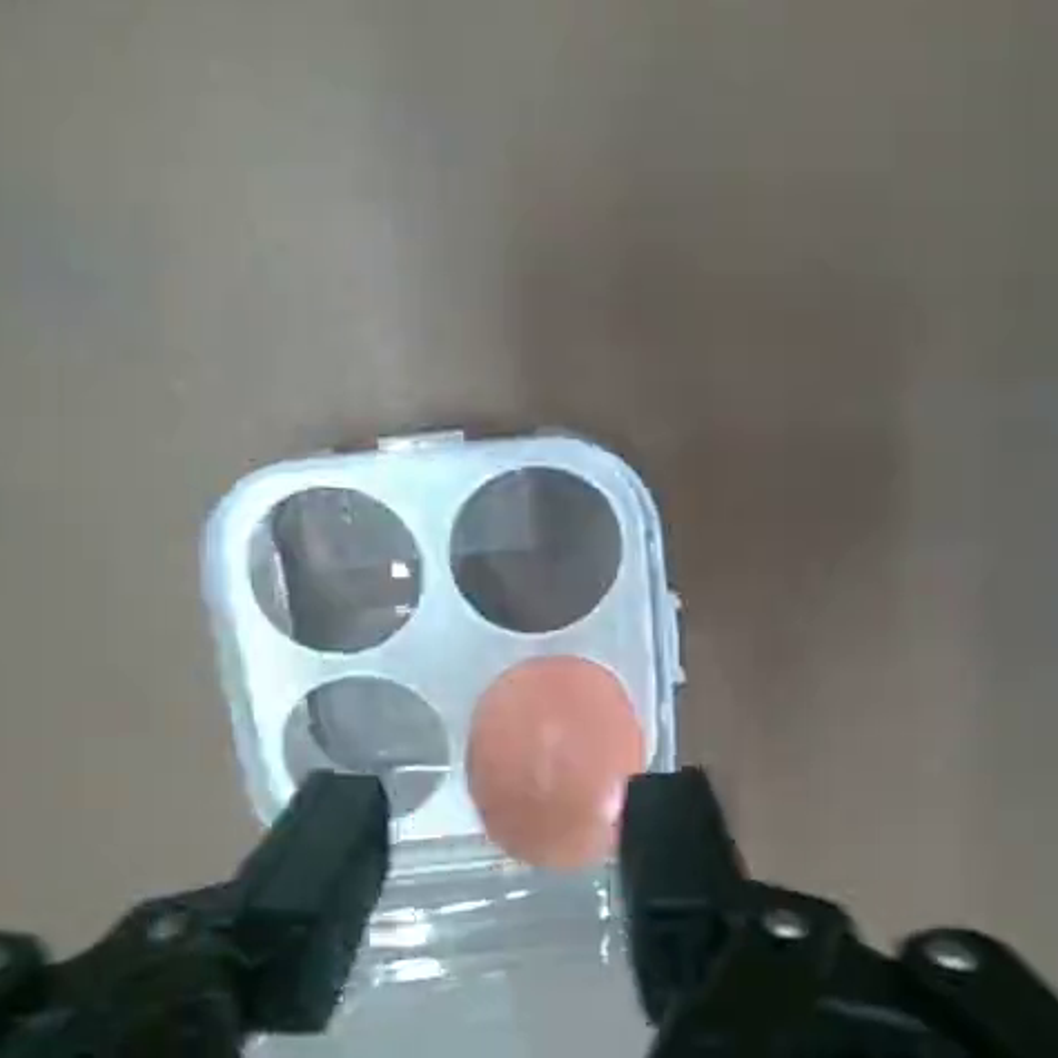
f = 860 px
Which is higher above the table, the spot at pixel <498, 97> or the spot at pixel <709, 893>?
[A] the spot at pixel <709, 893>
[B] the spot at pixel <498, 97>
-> [A]
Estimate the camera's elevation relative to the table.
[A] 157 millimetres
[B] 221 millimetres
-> [B]
